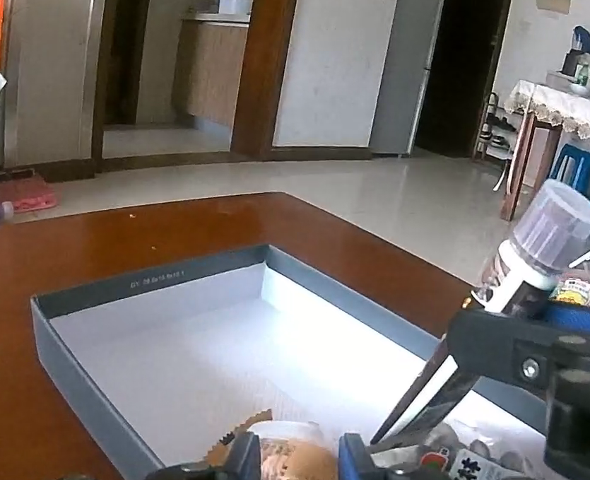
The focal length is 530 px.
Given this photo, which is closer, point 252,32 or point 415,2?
point 252,32

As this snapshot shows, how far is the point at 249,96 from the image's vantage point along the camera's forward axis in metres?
2.881

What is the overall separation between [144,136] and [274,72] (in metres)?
0.905

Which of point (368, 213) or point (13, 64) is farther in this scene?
point (368, 213)

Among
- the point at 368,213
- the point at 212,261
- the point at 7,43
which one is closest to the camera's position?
the point at 212,261

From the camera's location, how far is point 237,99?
2947mm

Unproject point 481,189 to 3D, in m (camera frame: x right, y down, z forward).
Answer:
(1.248, -0.367, 3.388)

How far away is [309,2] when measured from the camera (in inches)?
105.69

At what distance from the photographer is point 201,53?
3.381 meters

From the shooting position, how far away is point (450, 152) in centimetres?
462.4

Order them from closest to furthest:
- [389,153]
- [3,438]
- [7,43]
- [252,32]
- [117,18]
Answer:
[3,438] < [7,43] < [252,32] < [117,18] < [389,153]

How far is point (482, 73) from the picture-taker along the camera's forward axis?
4408mm

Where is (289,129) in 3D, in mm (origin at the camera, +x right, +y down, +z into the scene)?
(-32, -634, 2957)

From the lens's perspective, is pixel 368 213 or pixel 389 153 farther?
pixel 389 153

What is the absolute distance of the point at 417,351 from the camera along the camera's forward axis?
291mm

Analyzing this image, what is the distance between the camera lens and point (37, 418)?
229 mm

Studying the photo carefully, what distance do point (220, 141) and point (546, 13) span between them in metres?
3.114

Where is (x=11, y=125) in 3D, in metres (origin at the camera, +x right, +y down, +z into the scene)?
(-1.133, -0.498, 1.876)

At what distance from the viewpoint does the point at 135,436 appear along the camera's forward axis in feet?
0.576

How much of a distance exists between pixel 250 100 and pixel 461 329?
112.55 inches

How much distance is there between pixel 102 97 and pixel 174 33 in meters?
1.636

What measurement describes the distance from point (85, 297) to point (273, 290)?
13.7 centimetres

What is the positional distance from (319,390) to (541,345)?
0.177m
